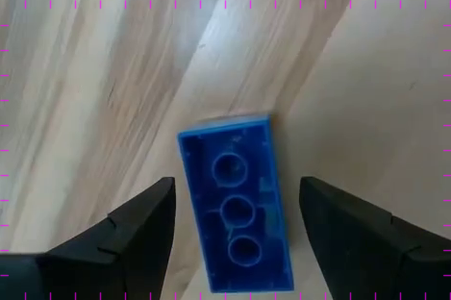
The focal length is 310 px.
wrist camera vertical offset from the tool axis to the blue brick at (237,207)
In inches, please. down 0.5 inches
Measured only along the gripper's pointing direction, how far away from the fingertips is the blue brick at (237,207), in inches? about 0.4 inches
